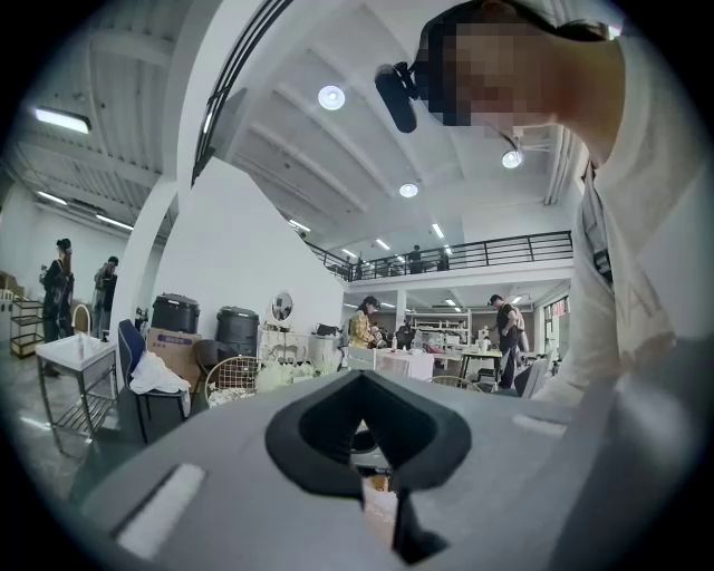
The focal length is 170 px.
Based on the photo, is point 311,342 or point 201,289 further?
point 311,342

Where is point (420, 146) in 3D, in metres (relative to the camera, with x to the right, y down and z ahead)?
(1.782, -4.060, 3.884)

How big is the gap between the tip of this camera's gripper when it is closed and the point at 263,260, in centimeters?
340.1

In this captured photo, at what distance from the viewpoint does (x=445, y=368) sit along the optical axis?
13.435ft

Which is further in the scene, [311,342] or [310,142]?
[310,142]

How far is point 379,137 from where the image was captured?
3.893 meters

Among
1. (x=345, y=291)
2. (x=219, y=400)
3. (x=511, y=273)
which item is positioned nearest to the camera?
(x=219, y=400)

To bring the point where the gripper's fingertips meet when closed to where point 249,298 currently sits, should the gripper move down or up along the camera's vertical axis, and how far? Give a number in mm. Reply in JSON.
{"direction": "down", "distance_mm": 153}

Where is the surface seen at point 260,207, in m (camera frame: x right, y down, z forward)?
(-1.943, -1.569, 2.900)

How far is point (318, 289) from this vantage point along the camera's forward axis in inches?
155.12

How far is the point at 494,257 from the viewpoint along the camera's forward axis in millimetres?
4001

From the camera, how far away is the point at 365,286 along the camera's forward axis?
247.26 inches

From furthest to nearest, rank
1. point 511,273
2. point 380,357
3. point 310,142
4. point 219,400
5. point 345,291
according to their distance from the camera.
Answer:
point 345,291
point 310,142
point 511,273
point 380,357
point 219,400

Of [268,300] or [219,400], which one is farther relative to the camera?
[268,300]

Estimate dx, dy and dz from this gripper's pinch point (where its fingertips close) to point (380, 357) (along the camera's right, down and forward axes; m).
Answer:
(0.246, 0.744, 1.693)

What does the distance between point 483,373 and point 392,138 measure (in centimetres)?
595.0

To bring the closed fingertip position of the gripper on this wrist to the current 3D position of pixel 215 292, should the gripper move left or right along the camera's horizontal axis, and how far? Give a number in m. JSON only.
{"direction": "left", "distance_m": 2.300}

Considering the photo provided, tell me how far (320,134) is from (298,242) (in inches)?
140.10

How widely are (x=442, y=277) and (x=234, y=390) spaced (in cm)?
498.3

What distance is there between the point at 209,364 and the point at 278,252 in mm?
2418

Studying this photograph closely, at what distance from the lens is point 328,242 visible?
877.3 centimetres

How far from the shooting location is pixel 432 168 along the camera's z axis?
4.495m

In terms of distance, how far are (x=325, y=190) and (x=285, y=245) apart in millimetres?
3963

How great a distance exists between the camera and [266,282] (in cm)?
295.6

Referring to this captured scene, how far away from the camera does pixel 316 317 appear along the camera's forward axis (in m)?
3.824

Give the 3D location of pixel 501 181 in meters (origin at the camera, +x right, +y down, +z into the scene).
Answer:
(4.708, -3.482, 4.002)

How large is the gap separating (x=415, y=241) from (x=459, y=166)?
13.766 ft
